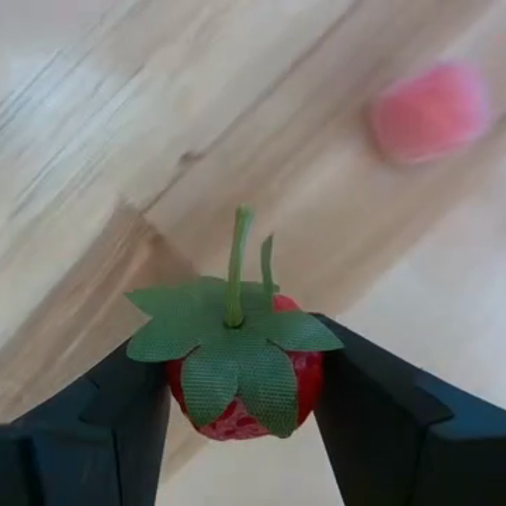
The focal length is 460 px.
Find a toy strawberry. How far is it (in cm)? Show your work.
Position in the image: (232, 336)
Edges: (190, 283), (299, 424)
Size in the image = sqrt((299 - 190)**2 + (424 - 283)**2) = 178 px
Real size ~ 3.5 cm
Distance from the camera = focal length * real size / size in the image = 460 * 3.5 / 178 = 9.0 cm
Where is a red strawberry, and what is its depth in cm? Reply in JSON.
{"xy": [235, 426], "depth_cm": 8.3}
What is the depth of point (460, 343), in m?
0.175
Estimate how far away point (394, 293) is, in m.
0.168
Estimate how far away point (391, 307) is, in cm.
16.9
